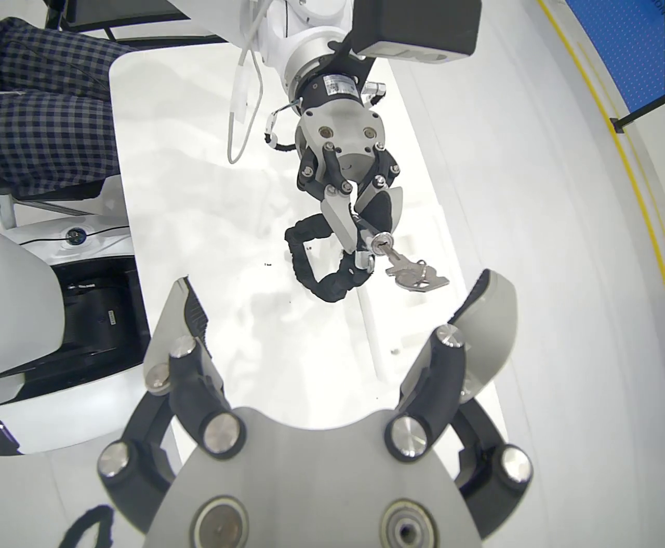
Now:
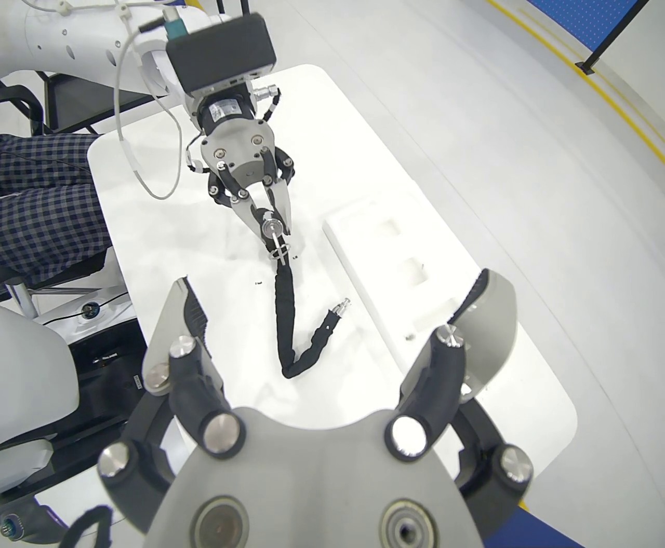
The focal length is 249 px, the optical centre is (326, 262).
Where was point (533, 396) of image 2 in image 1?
hidden
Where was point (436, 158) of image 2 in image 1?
[454, 169]
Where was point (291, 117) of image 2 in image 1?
hidden
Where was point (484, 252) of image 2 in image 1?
[468, 274]
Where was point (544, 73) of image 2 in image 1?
[579, 117]
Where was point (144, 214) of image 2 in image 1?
[163, 158]
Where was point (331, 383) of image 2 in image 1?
[314, 374]
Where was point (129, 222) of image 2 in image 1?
[145, 163]
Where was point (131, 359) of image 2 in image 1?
[109, 294]
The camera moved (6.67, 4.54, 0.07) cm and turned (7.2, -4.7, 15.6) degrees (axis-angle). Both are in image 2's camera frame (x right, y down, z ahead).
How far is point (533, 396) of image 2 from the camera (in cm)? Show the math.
Same point in image 1: hidden, so can't triangulate
Depth ≈ 41.8 cm
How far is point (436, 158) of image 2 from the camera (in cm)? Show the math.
Same point in image 1: (454, 169)
Lens distortion: small
With the camera's turn undone = (454, 169) rotated by (-7.2, 4.7, -15.6) degrees = (448, 167)
Parallax in x = 448 − 436 = 12 px
Pixels from centre = 448 − 326 = 122 px
Depth = (focal length × move right − pixels from centre × move ahead) / parallax = (249 × 6.67 − 122 × 0.07) / 12 = (1660.83 − 8.54) / 12 = 1652.29 / 12 = 137.7 cm
